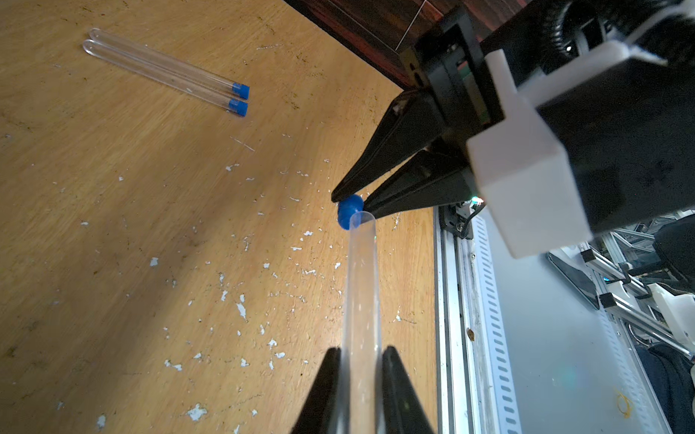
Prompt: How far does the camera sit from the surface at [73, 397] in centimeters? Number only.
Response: 16.8

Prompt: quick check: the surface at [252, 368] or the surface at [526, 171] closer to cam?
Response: surface at [526, 171]

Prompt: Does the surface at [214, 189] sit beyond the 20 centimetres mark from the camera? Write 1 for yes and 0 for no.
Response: 1

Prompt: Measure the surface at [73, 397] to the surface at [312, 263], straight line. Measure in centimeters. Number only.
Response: 19.1

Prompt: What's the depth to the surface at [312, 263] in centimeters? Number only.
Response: 29.0

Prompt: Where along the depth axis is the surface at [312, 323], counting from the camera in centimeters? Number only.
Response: 25.9

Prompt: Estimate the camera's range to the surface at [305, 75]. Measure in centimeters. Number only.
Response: 45.3

